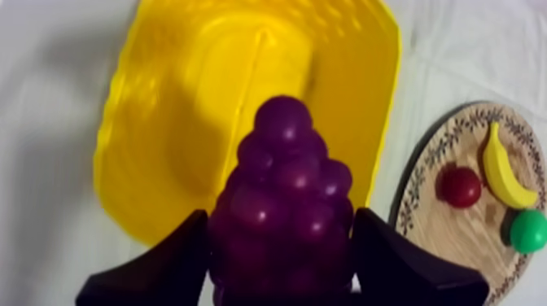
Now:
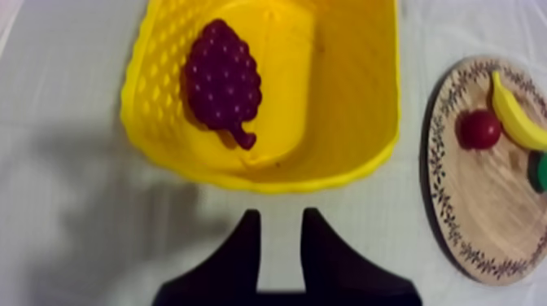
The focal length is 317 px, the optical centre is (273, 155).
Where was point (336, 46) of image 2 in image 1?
[327, 86]
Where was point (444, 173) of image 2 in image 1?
[411, 225]
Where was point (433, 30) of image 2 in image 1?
[440, 68]
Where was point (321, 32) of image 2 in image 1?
[315, 62]
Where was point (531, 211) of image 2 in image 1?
[494, 262]
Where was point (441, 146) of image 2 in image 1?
[416, 198]
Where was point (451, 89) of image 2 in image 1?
[442, 139]
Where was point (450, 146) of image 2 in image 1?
[425, 198]
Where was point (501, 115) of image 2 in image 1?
[488, 169]
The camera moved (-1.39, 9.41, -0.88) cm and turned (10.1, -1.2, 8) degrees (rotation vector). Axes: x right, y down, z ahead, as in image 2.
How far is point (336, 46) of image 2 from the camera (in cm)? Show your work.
Match in image 1: (327, 86)
Lens distortion: too large to triangulate
Depth ≈ 31.6 cm
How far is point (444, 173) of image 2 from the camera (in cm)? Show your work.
Match in image 1: (411, 225)
Lens distortion: too large to triangulate
Depth ≈ 32.5 cm
